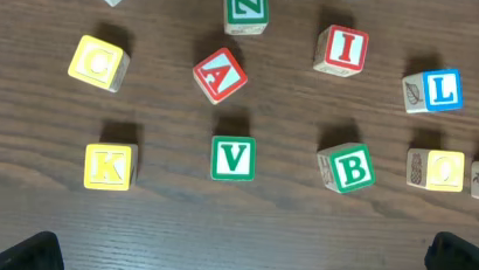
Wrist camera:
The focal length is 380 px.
**Question:** Relative to where the hand is now, is the wooden cube at 99,66 left or right? Reply in plain English.
**Answer:** To line up with the wooden cube at 99,66, the gripper must shift left.

**Question:** Is the wooden block at 221,77 positioned less than 0.13 m from the arm's fingertips? Yes or no?
**Answer:** no

**Question:** What distance along the pointing axis separates the jaws from the wooden cube at 99,66? Roughly is fine. Reply in plain English.
**Answer:** The remaining forward travel before the fingers are even with the wooden cube at 99,66 is 0.18 m.

